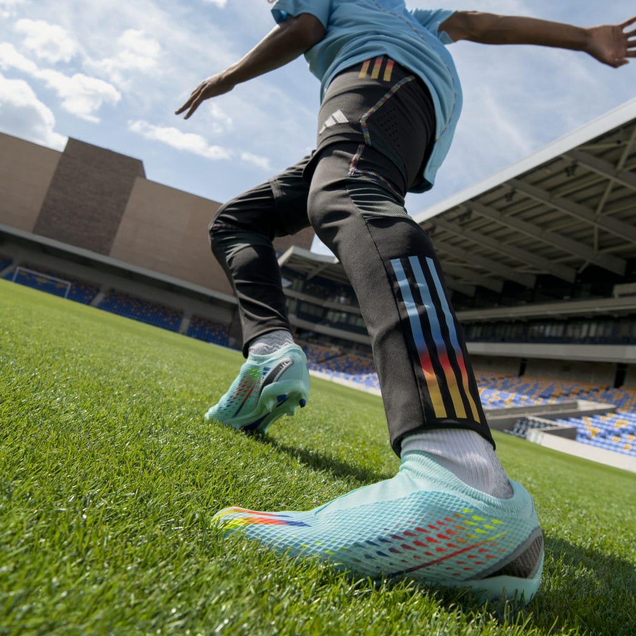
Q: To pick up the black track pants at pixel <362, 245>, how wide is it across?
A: approx. 40 centimetres
